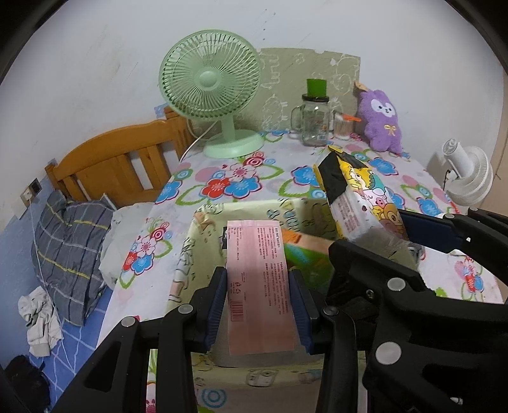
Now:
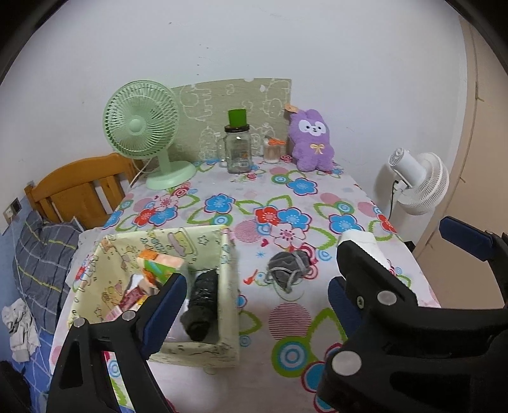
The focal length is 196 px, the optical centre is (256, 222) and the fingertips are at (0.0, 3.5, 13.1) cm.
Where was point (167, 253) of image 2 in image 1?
[301, 230]
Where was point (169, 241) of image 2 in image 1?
[311, 214]
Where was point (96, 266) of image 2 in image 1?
[193, 255]
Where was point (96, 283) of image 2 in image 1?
[193, 282]
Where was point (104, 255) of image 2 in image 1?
[201, 237]
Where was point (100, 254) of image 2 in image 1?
[196, 235]
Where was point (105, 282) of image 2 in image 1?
[203, 279]
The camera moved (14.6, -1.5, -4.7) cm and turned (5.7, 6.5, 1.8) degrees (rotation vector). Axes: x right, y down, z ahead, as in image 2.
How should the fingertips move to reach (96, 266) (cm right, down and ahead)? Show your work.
Match in image 1: (193, 255)
Lens distortion: too large to triangulate
Depth by eye ≈ 19.3 cm
Right of the camera ≈ -21.5 cm
Down from the camera ≈ 6.0 cm
From the fingertips = (right, down, depth) - fingertips = (-21.5, 6.0, 19.3) - (0.0, 3.5, 13.1) = (-21.5, 2.5, 6.2) cm
Would the fingertips close on that exact spot? no
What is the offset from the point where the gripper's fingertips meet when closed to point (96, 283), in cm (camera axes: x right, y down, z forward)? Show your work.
Match in image 1: (193, 282)
Lens distortion: too large to triangulate
Depth by eye ≈ 18.3 cm
Right of the camera ≈ -21.1 cm
Down from the camera ≈ 8.1 cm
From the fingertips = (right, down, depth) - fingertips = (-21.1, 8.1, 18.3) - (0.0, 3.5, 13.1) = (-21.1, 4.6, 5.2) cm
Would the fingertips close on that exact spot? no
